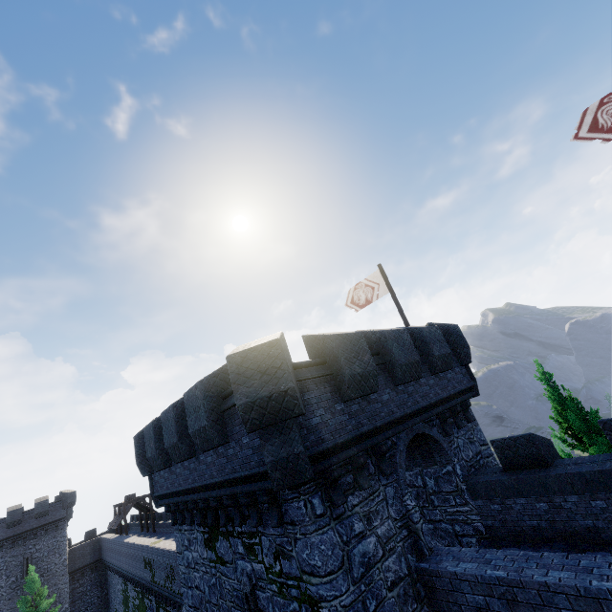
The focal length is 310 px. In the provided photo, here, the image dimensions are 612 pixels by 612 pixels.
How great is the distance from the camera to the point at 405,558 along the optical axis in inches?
303

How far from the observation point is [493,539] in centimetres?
965

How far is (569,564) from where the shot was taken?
5.94 metres

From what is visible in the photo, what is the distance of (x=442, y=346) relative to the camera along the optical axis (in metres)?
12.1

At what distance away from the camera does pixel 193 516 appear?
11242 mm

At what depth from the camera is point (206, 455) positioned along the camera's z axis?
936 cm

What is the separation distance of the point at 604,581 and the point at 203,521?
1048 cm

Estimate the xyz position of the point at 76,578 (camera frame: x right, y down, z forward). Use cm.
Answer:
(-2999, 3548, 3991)

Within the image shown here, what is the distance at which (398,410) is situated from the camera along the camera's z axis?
31.1 ft

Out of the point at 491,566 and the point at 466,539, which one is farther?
the point at 466,539

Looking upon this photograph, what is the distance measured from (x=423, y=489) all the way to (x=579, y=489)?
477 cm

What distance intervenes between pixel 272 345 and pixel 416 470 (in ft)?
27.8

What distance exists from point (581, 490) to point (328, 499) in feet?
22.5

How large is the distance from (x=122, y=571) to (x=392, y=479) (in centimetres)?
3920

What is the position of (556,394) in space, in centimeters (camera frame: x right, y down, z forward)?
(1154, 408, 1412)

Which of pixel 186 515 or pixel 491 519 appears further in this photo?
pixel 186 515

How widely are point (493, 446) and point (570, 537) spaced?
2.66m

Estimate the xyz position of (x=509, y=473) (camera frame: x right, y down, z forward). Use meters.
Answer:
(6.44, 5.32, 9.70)

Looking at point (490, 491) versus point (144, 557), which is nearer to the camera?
point (490, 491)

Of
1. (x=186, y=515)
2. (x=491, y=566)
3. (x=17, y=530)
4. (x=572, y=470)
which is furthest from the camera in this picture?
(x=17, y=530)

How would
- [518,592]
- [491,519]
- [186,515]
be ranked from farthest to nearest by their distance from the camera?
[186,515]
[491,519]
[518,592]

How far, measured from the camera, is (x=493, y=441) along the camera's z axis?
1022cm

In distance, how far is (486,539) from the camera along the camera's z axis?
32.1 feet
